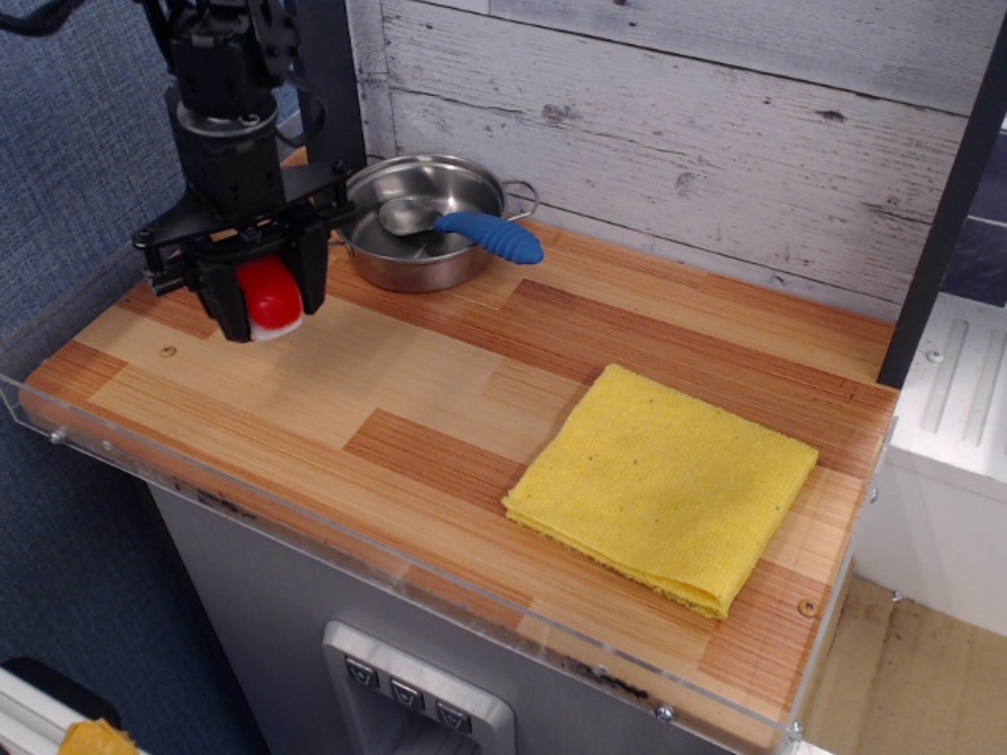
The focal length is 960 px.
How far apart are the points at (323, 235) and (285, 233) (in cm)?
1.7
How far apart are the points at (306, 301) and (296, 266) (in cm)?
1.9
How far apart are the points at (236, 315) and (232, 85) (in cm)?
10.9
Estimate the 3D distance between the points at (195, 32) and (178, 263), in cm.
10.1
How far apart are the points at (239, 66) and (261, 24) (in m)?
0.019
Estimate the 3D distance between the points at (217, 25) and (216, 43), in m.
0.012
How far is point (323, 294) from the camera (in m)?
0.466
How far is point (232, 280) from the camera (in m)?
0.425
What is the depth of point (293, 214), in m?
0.445
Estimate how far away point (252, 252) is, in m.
0.435
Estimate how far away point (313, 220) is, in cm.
43.7
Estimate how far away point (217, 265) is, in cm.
41.6
